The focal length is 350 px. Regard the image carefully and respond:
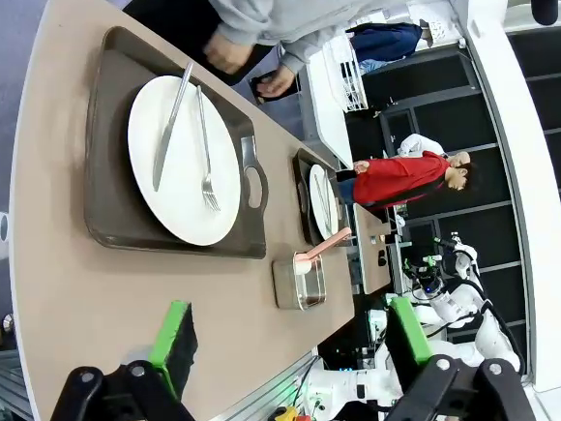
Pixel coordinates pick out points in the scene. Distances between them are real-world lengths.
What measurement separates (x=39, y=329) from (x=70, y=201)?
13.5 cm

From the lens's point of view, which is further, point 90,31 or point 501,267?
point 501,267

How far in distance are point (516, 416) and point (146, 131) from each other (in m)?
0.458

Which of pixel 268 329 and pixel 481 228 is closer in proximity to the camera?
pixel 268 329

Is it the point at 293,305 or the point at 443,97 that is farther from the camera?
the point at 443,97

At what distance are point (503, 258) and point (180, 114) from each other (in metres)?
4.632

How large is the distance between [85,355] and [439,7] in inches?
212.50

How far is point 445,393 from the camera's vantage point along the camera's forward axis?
88mm

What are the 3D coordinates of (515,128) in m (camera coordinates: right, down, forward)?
(3.011, -1.060, 3.735)

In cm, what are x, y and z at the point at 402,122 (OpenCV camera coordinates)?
(173.9, -125.5, 469.9)

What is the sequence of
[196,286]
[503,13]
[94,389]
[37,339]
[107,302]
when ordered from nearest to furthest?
[94,389] → [37,339] → [107,302] → [196,286] → [503,13]

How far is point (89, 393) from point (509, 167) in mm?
4875

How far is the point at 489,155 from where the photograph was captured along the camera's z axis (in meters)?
4.115

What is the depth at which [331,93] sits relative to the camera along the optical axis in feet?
5.508

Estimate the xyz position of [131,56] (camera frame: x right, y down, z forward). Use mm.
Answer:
(-211, -216, 432)

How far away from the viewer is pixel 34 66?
0.287 m

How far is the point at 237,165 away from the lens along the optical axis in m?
0.614

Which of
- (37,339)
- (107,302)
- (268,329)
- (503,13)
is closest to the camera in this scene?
(37,339)

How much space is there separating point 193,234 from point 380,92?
500.6cm

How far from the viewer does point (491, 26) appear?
3899 millimetres

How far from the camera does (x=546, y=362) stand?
10.365 feet

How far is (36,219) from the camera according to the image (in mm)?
281

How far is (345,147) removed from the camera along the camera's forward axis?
1738 millimetres
